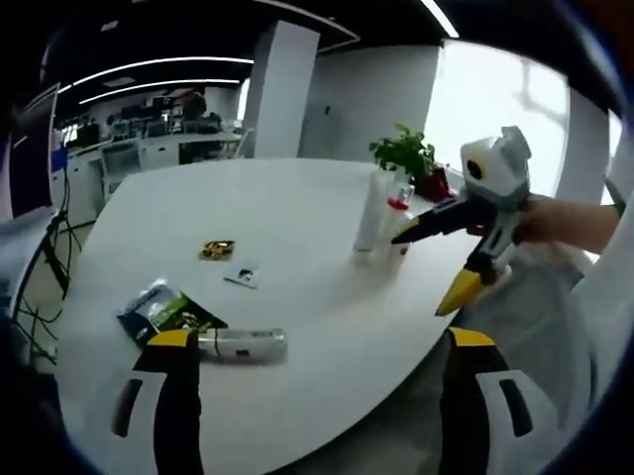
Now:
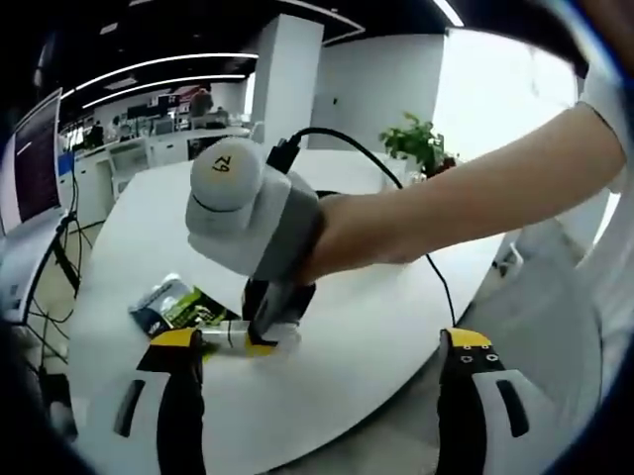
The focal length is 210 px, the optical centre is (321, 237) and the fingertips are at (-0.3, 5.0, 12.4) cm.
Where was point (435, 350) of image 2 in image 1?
[424, 359]
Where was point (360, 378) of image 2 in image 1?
[350, 385]
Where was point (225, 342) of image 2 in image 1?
[212, 350]
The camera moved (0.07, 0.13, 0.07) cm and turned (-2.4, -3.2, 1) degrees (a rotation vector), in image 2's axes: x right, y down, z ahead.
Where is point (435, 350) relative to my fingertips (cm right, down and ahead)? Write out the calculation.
Same point in image 1: (424, 359)
Lens distortion: too large to triangulate
Estimated depth ≈ 23.3 cm
Right of the camera ≈ 16.1 cm
Down from the camera ≈ 16.0 cm
From the fingertips = (right, down, depth) - fingertips = (16.1, 16.0, 23.3) - (-0.3, 5.0, 12.4) = (16.4, 11.0, 10.9) cm
Between the fingers? no
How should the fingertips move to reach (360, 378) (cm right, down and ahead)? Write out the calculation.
Same point in image 1: (350, 385)
Lens distortion: too large to triangulate
Estimated depth ≈ 20.1 cm
Right of the camera ≈ 4.5 cm
Down from the camera ≈ 16.4 cm
From the fingertips = (right, down, depth) - fingertips = (4.5, 16.4, 20.1) - (-0.3, 5.0, 12.4) = (4.8, 11.4, 7.7) cm
Between the fingers? no
